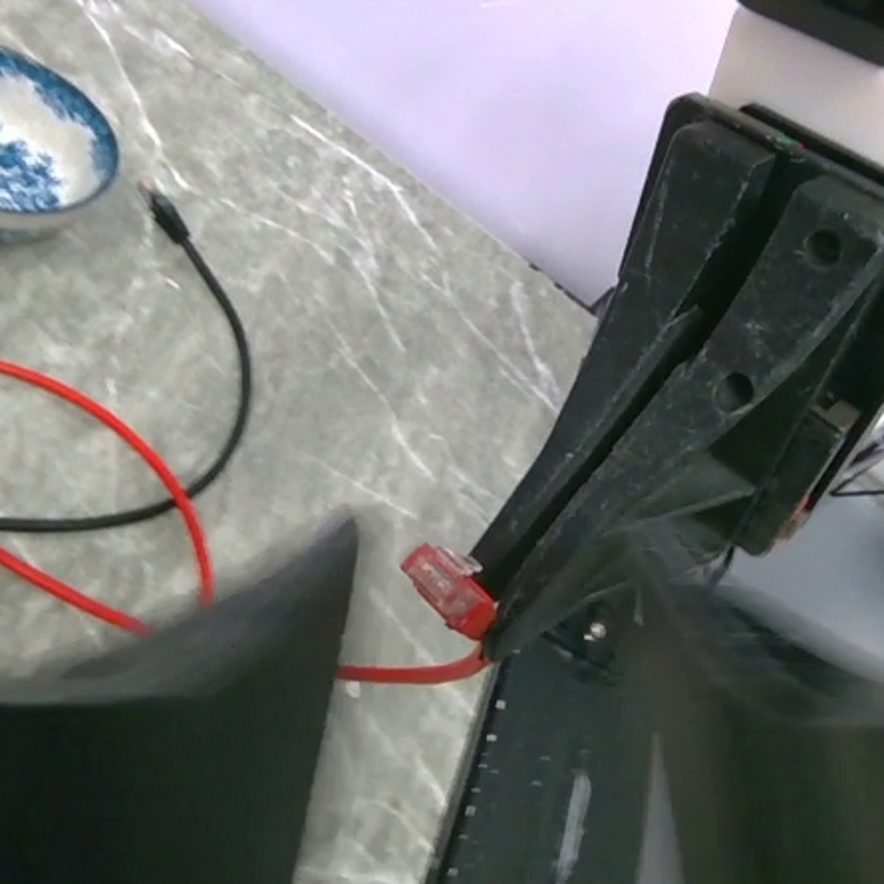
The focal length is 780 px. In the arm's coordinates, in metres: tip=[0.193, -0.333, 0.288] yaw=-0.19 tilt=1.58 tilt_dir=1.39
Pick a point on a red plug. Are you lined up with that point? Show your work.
Red plug: pixel (442, 573)
Where the gripper would land, going straight down: (462, 560)
Gap right in the picture: about -0.005 m
Gap up in the picture: about -0.005 m
Picture right, in the arm's axes = (cos(yaw), sin(yaw)) = (cos(-0.19), sin(-0.19)) = (0.982, -0.189)
Picture up, in the arm's axes = (-sin(yaw), cos(yaw)) = (0.189, 0.982)
Move = gap right * picture right + gap up * picture up = -0.005 * (0.982, -0.189) + (-0.005) * (0.189, 0.982) = (-0.006, -0.004) m
New position = tip + move = (0.193, -0.333) + (-0.006, -0.004) = (0.187, -0.337) m
Length of the move = sqrt((-0.006)^2 + (-0.004)^2) = 0.007 m
Lined up (within 0.02 m)? 0.007 < 0.02, so yes
